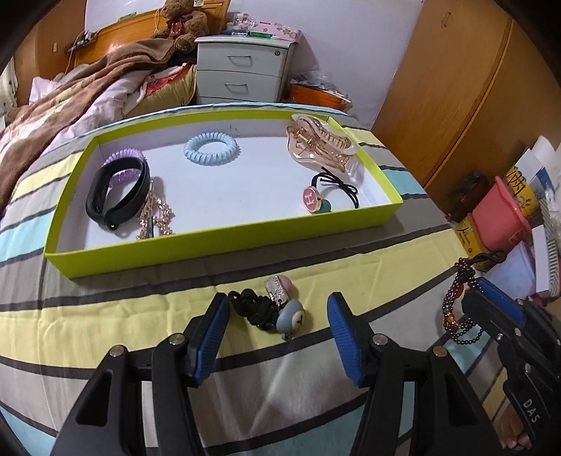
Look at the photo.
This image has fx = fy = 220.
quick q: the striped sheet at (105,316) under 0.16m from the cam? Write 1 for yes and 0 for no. 1
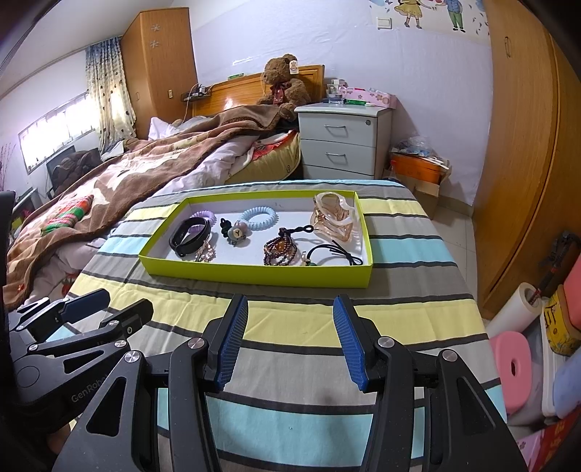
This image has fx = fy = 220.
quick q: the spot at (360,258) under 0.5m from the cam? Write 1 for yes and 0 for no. 1
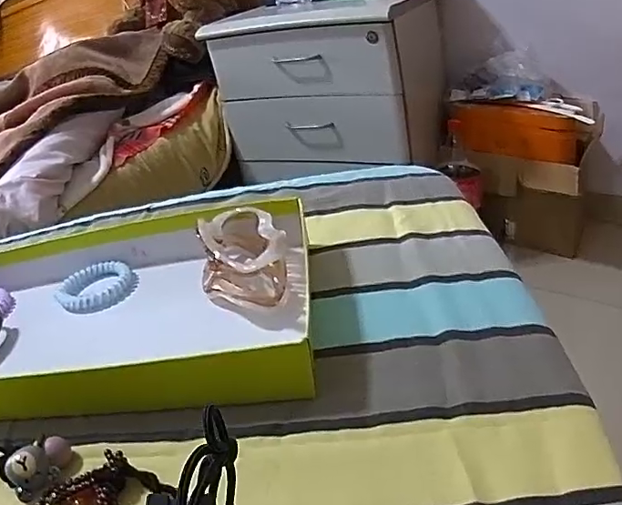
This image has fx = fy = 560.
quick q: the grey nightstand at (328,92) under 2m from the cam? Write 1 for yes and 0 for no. 1
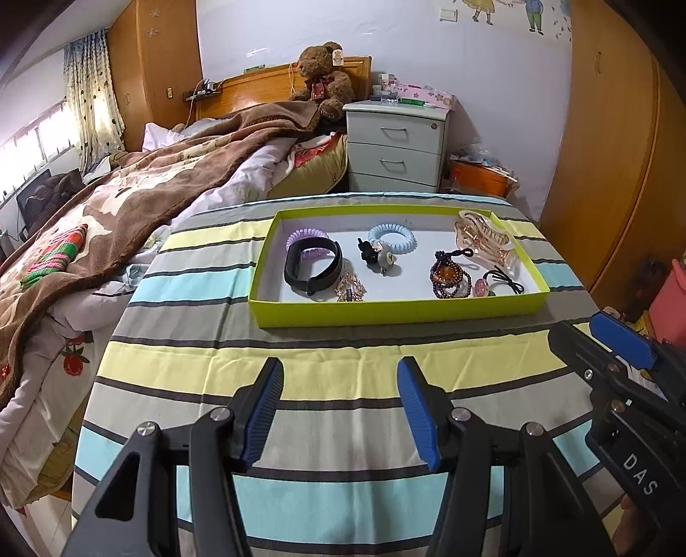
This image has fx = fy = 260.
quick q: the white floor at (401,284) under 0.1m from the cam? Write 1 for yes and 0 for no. 0
